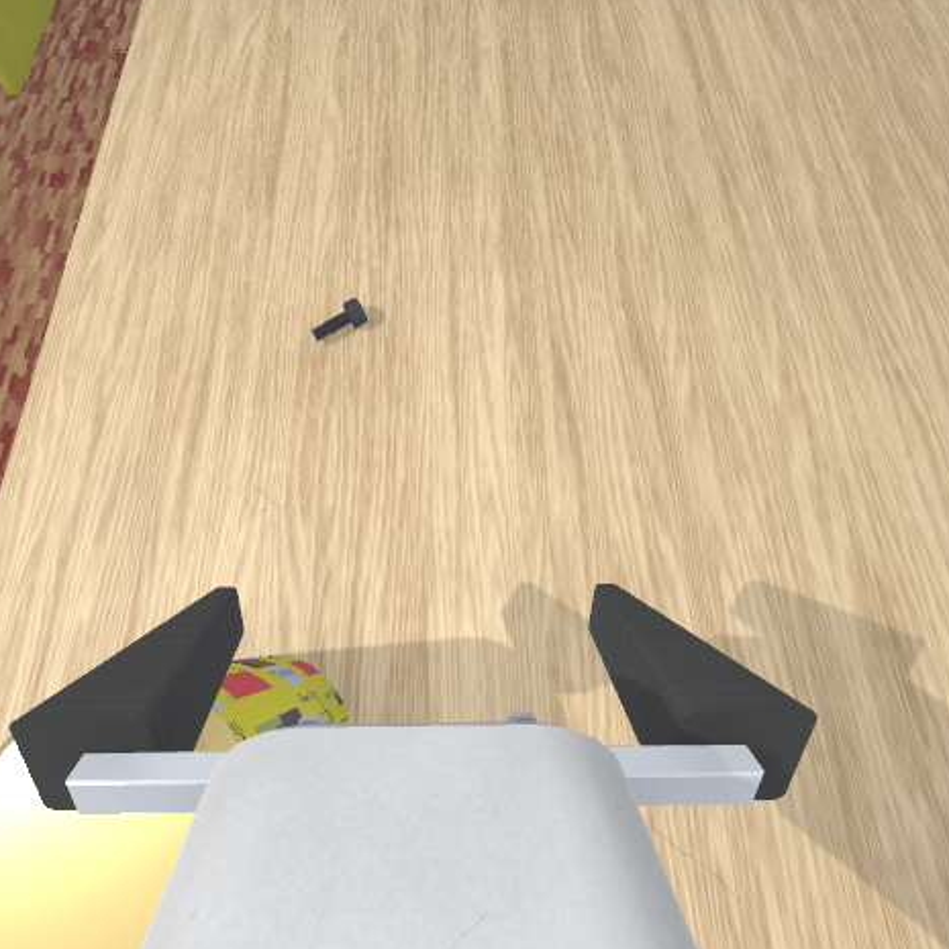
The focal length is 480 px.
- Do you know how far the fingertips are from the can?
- Around 9.0 cm
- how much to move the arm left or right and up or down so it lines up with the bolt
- Left 4.1 cm, then up 5.8 cm
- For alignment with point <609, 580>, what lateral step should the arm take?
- Right 8.9 cm
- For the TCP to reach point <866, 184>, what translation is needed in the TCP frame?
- Right 26.7 cm, then up 13.2 cm, then forward 21.7 cm
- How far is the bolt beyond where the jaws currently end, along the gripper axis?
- Around 17.3 cm
